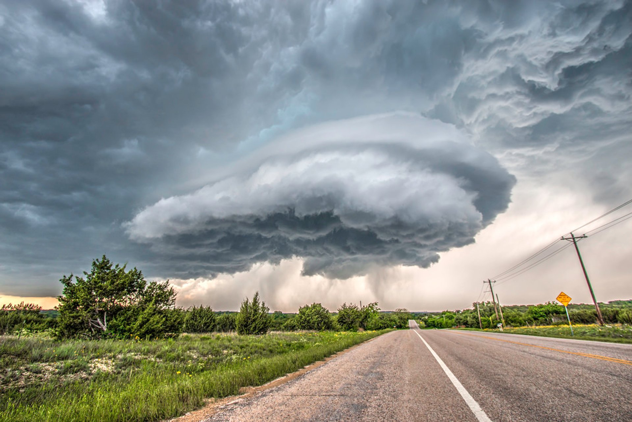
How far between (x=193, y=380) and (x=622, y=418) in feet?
25.8

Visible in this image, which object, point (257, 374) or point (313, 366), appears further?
point (313, 366)

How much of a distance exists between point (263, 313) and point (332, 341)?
17.2 meters

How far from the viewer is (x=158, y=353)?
12.0m

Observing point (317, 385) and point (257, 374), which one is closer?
point (317, 385)

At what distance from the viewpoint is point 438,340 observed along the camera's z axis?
23.5 m

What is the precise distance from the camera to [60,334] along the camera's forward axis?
1513 centimetres

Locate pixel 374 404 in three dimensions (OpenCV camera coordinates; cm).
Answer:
(99, 324, 475)

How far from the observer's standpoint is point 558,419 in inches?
147

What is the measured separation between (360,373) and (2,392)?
8.89 meters

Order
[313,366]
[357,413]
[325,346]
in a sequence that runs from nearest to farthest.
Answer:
1. [357,413]
2. [313,366]
3. [325,346]

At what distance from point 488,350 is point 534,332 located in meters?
26.7

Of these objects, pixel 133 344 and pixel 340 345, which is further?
pixel 340 345

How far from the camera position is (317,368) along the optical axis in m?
9.28

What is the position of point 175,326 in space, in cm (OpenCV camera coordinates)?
(-992, 814, 2003)

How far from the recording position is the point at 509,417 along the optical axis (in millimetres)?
3846

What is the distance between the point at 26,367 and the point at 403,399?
10414mm

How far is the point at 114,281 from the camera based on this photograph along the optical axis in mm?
17953

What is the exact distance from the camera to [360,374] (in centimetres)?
781

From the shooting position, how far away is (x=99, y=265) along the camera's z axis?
1831cm

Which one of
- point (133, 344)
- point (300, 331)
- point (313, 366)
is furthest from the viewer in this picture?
point (300, 331)

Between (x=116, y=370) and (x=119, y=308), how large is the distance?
32.7 ft

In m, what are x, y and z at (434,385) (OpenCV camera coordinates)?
(2.51, 3.72, 6.03)
